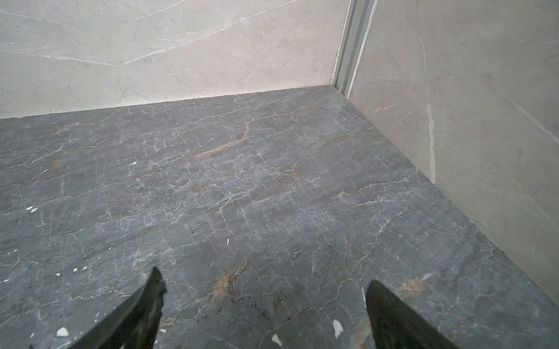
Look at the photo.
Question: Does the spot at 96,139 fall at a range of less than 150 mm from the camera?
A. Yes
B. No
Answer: B. No

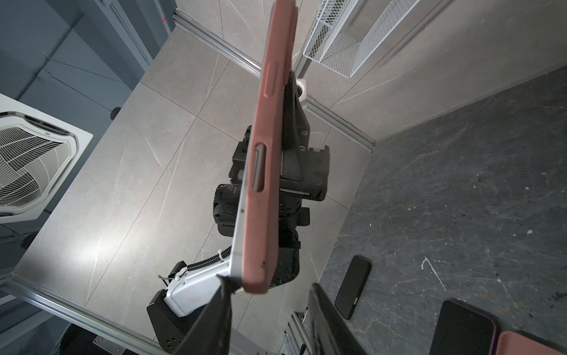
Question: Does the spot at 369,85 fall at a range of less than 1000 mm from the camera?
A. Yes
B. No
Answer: A. Yes

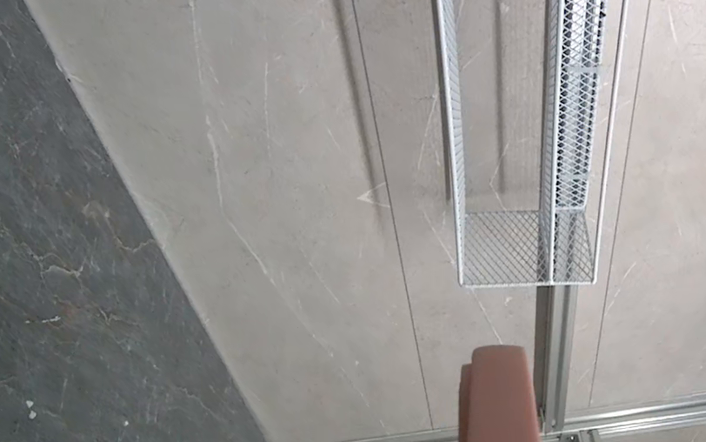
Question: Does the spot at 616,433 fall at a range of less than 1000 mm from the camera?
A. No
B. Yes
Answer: B. Yes

